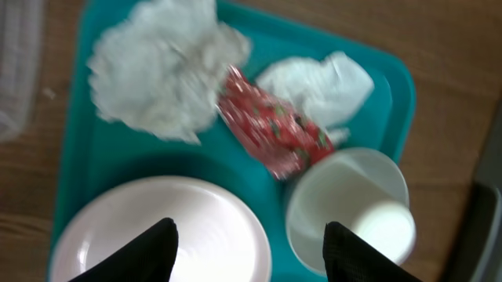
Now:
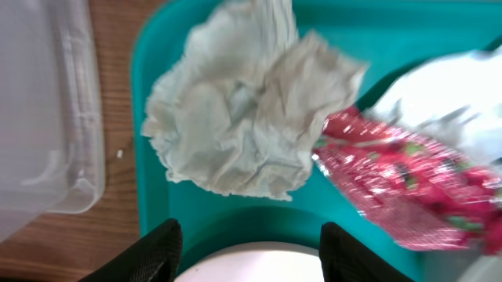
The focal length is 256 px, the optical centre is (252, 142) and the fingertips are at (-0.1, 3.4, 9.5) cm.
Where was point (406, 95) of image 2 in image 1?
[276, 76]
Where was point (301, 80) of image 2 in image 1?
[215, 47]
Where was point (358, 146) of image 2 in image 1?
[247, 102]
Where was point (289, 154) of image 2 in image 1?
[201, 99]
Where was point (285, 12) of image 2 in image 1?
[210, 8]
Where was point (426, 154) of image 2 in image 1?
[286, 115]
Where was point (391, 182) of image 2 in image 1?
[266, 131]
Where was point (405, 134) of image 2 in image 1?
[275, 101]
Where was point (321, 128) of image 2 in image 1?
[225, 82]
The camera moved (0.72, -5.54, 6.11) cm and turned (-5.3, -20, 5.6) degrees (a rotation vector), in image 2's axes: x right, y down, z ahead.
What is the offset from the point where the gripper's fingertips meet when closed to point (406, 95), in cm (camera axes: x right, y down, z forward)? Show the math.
Same point in image 1: (276, 76)
Lens distortion: small
Without the rotation = (276, 76) rotated by (5.3, 20, -5.6) degrees = (366, 35)
Shift in y = 35 - 95 = -60 px
Pixels from centre = 35 - 142 = -107 px
Depth = (focal length × move down - pixels from centre × move ahead) / shift = (256 × (-5.54) - (-107) × 6.11) / (-60) = (-1418.24 - (-653.77)) / (-60) = -764.47 / (-60) = 12.7 cm
Right of the camera = (x - centre x) × depth / focal length = (406 - 252) × 12.7 / 256 = 7.6 cm
Down from the camera = (y - centre y) × depth / focal length = (95 - 142) × 12.7 / 256 = -2.3 cm
From the fingertips = (right, down, depth) - fingertips = (7.6, -2.3, 12.7) - (-0.1, 3.4, 9.5) = (7.7, -5.7, 3.2) cm
Between the fingers? no
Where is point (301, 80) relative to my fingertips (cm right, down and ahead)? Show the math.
Same point in image 1: (215, 47)
Lens distortion: small
Without the rotation = (215, 47) rotated by (5.3, 20, -5.6) degrees = (295, 18)
Shift in y = 18 - 80 = -62 px
Pixels from centre = 18 - 142 = -124 px
Depth = (focal length × move down - pixels from centre × move ahead) / shift = (256 × (-5.54) - (-124) × 6.11) / (-62) = (-1418.24 - (-757.64)) / (-62) = -660.6 / (-62) = 10.7 cm
Right of the camera = (x - centre x) × depth / focal length = (301 - 252) × 10.7 / 256 = 2.0 cm
Down from the camera = (y - centre y) × depth / focal length = (80 - 142) × 10.7 / 256 = -2.6 cm
From the fingertips = (right, down, depth) - fingertips = (2.0, -2.6, 10.7) - (-0.1, 3.4, 9.5) = (2.1, -6.0, 1.2) cm
Between the fingers? no
